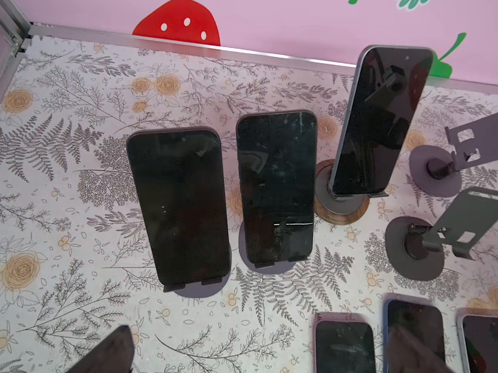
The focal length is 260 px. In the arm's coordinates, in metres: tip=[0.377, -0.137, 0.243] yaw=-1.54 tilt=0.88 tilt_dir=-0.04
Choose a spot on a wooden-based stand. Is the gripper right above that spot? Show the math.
Wooden-based stand: pixel (342, 211)
Going straight down, the gripper lands at: (241, 321)
Offset right in the picture ≈ 0.136 m
Offset up in the picture ≈ 0.128 m
Picture right, in the arm's axes = (cos(yaw), sin(yaw)) = (cos(-1.54), sin(-1.54)) = (0.031, -1.000)
Picture up, in the arm's axes = (-sin(yaw), cos(yaw)) = (1.000, 0.031)
Move = offset right × picture right + offset up × picture up = 0.136 × (0.031, -1.000) + 0.128 × (1.000, 0.031) = (0.132, -0.132) m
Target = tip + move = (0.377, -0.137) + (0.132, -0.132) = (0.509, -0.269) m
Length of the move = √(0.132² + (-0.132)²) = 0.187 m
Lined up (within 0.02 m)? 0.187 ≥ 0.02, so no
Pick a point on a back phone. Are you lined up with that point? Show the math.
Back phone: pixel (379, 118)
Going straight down, the gripper lands at: (241, 321)
Offset right in the picture ≈ 0.130 m
Offset up in the picture ≈ 0.174 m
Picture right, in the arm's axes = (cos(yaw), sin(yaw)) = (cos(-1.54), sin(-1.54)) = (0.031, -1.000)
Picture up, in the arm's axes = (-sin(yaw), cos(yaw)) = (1.000, 0.031)
Move = offset right × picture right + offset up × picture up = 0.130 × (0.031, -1.000) + 0.174 × (1.000, 0.031) = (0.178, -0.125) m
Target = tip + move = (0.377, -0.137) + (0.178, -0.125) = (0.555, -0.262) m
Length of the move = √(0.178² + (-0.125)²) = 0.218 m
Lined up (within 0.02 m)? 0.218 ≥ 0.02, so no
